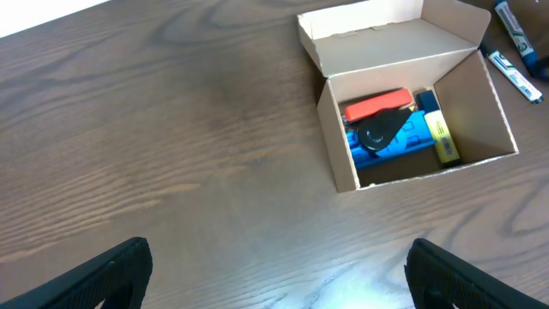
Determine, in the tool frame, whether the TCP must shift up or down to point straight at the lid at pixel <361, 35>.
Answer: up
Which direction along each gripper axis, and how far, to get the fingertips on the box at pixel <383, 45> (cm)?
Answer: 14.5 right, 3.9 up, 33.0 forward
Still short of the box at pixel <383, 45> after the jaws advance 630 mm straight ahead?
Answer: no
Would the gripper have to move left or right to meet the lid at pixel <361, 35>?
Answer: right
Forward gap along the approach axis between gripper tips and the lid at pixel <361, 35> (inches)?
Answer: 14.9
